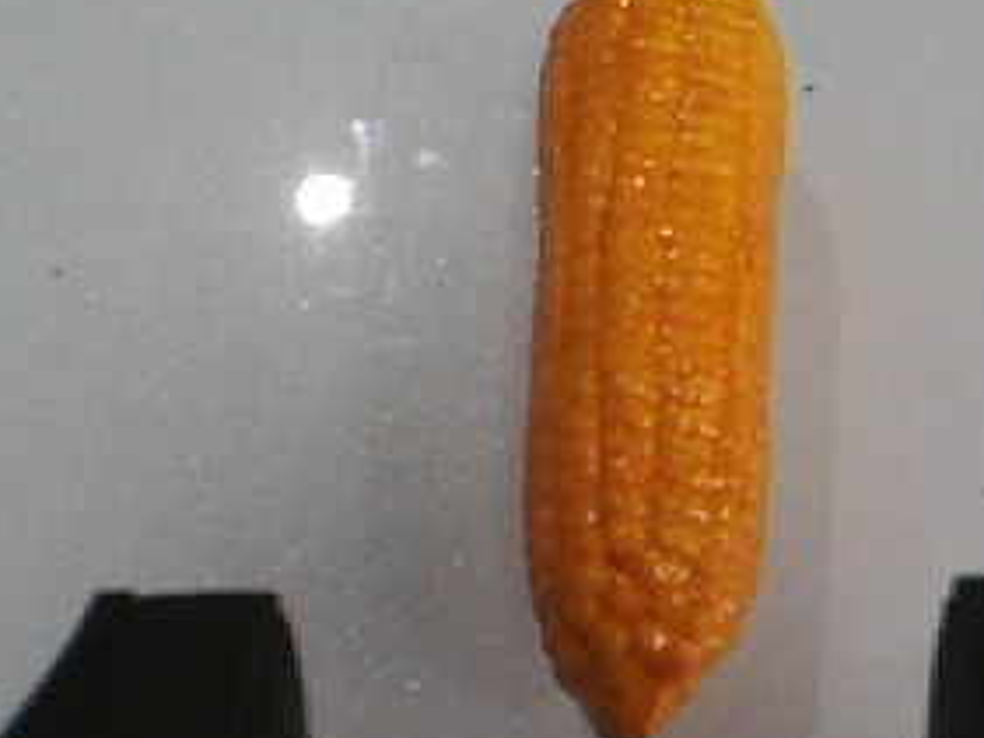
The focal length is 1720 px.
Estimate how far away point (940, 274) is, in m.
0.317
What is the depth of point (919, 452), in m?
0.301
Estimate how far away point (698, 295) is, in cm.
27.4
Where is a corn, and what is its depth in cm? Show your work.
Position in the image: (663, 78)
Endpoints: (538, 347), (769, 355)
Span in the image = √((769 - 538)² + (355 - 347)²) = 231 px
Real span ≈ 3.7 cm
Distance from the camera = focal length · real span / span in the image = 1720 · 3.7 / 231 = 27.5 cm
